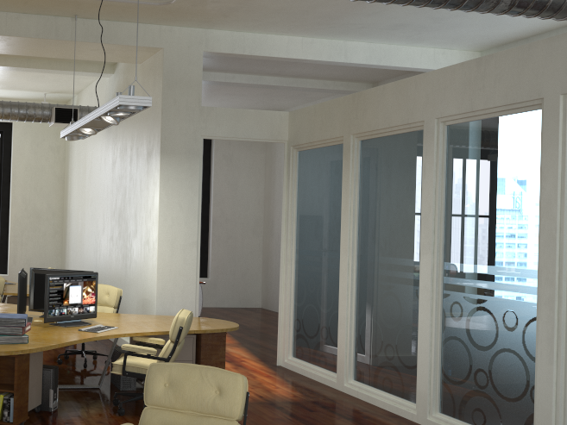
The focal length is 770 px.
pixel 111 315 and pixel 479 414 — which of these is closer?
pixel 479 414

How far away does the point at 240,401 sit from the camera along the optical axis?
14.6ft

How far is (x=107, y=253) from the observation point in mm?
12281

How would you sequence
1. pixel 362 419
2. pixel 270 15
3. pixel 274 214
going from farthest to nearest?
pixel 274 214 → pixel 270 15 → pixel 362 419

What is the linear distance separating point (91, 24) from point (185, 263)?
10.9ft

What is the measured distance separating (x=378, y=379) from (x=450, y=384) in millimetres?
1159

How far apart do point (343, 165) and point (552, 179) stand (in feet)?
10.0

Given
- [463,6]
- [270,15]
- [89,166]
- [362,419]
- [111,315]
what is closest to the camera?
[463,6]

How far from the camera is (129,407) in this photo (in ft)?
24.8

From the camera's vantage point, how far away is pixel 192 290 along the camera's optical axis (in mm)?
10053

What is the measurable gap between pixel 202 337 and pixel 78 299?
141 cm

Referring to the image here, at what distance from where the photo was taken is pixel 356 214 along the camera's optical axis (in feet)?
30.3

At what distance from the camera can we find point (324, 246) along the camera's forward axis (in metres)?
9.89

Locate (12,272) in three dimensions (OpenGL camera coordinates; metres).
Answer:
(-5.65, -1.30, -15.55)

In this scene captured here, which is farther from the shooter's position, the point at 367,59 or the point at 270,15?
the point at 367,59

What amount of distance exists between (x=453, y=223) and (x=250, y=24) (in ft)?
12.7

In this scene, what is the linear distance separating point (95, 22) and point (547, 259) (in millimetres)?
5836

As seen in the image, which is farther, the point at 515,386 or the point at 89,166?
the point at 89,166

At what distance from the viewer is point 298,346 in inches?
409

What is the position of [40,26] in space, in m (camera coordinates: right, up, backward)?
(-2.96, 2.35, -9.18)

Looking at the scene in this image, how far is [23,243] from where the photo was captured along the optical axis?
15.6 meters

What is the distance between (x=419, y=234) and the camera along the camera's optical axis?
8240 millimetres

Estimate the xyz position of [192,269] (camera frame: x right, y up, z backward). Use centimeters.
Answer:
(-116, -74, -1005)
